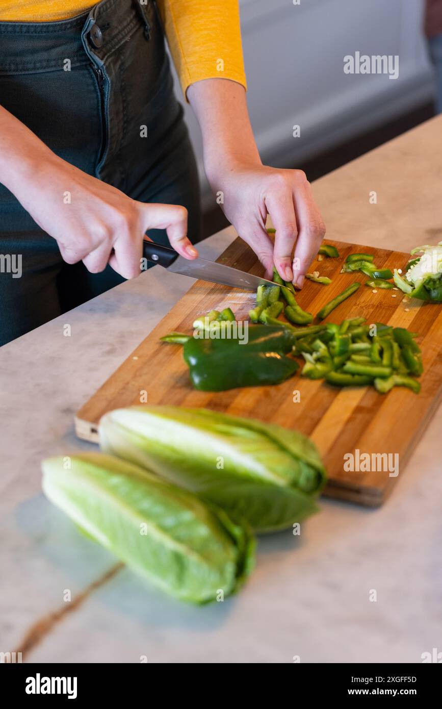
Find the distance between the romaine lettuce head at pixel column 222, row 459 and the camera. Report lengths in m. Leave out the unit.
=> 0.962
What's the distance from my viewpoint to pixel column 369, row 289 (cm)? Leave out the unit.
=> 125.6
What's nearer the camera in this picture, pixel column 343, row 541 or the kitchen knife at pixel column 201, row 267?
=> pixel column 343, row 541
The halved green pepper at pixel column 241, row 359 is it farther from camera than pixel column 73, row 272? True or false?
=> False.
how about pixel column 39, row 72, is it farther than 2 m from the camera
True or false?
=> False.
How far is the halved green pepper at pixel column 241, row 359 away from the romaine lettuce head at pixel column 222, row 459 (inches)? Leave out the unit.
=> 6.5
